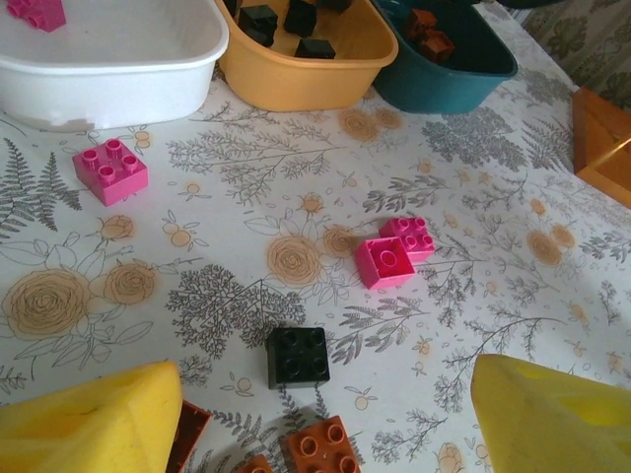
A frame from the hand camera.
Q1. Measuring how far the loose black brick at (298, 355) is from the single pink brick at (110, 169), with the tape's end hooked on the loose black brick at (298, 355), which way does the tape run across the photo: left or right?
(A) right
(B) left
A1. (B)

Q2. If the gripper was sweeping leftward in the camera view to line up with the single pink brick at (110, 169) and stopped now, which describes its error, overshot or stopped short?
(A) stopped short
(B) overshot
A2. (A)

